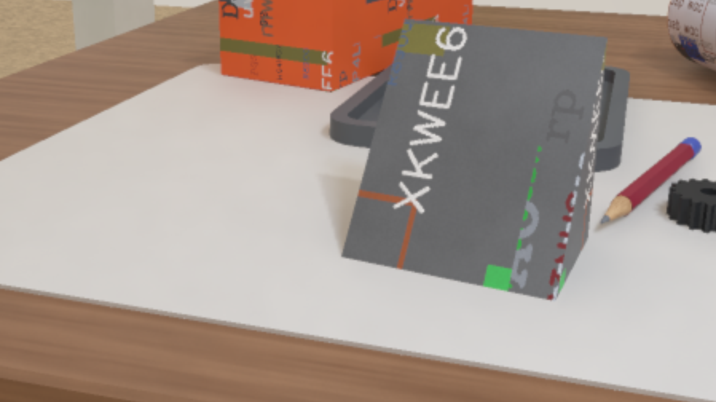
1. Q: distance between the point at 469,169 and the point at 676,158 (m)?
0.124
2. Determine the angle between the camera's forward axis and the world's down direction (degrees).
69
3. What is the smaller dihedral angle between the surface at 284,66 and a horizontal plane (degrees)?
90
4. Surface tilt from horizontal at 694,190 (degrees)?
1
